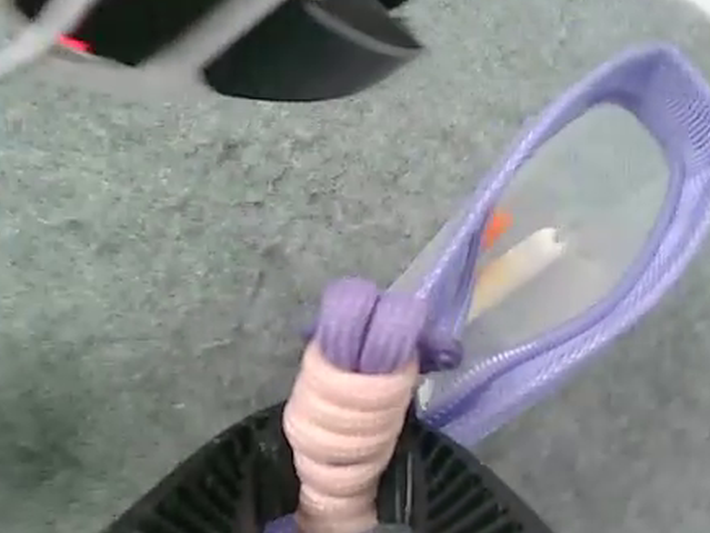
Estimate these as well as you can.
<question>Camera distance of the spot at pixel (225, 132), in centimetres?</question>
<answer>39.3 centimetres.</answer>
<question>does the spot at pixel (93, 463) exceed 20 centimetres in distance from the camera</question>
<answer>Yes.</answer>
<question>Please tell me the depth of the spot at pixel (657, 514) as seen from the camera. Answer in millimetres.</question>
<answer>328 millimetres.</answer>
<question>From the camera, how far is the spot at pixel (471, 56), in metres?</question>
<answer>0.445 metres.</answer>
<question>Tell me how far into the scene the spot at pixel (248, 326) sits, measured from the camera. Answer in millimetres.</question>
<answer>344 millimetres.</answer>
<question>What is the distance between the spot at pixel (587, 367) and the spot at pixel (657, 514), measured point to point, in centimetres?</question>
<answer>7.5 centimetres.</answer>
